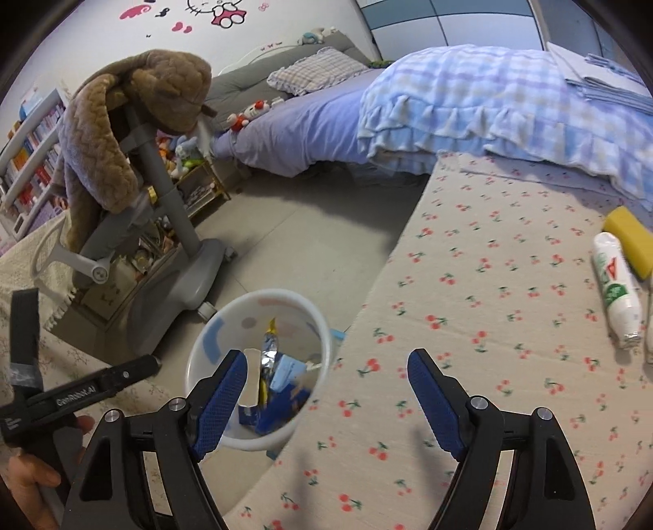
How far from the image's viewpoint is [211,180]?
1.440 metres

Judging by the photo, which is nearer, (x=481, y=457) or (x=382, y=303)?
(x=481, y=457)

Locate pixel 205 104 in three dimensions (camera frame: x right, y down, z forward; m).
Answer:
(-0.384, -0.568, 0.561)

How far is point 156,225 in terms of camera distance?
1274 millimetres

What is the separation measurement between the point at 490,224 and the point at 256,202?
4.141 feet

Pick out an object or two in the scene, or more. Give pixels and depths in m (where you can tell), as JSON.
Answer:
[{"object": "white tube", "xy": [616, 285]}, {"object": "white plastic bin", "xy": [204, 347], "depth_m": 0.287}, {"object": "cherry-print cloth", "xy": [490, 265], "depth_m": 0.202}]

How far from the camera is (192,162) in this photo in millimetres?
1237

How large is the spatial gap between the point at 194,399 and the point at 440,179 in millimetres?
364

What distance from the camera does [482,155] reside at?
11.49 inches

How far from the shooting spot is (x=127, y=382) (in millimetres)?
138

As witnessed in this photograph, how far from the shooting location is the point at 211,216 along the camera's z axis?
144.7 cm

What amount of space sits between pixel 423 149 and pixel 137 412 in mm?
859

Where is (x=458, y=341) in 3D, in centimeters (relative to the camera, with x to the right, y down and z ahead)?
(10.1, 4.3, 17.5)

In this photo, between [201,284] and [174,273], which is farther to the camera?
[174,273]

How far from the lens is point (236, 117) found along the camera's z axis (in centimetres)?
101.6

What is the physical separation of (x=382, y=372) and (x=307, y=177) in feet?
3.979

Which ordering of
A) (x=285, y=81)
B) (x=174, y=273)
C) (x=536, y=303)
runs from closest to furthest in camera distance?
(x=536, y=303) → (x=174, y=273) → (x=285, y=81)

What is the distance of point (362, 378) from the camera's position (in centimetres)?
18.7
